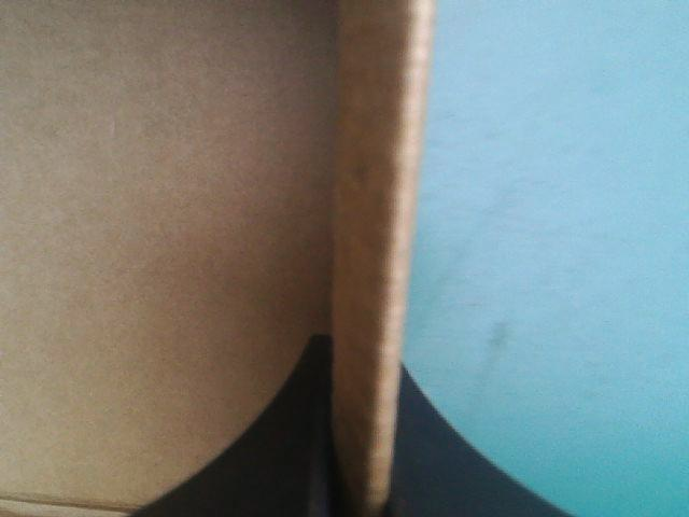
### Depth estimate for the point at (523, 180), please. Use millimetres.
Around 200 mm

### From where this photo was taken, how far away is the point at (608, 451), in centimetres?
Around 21.5 cm

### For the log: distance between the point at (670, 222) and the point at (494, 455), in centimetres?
Around 11.3 cm

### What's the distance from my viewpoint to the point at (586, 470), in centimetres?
Around 21.6 cm

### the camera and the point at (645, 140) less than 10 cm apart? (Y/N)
N

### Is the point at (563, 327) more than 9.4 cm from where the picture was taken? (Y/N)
Y

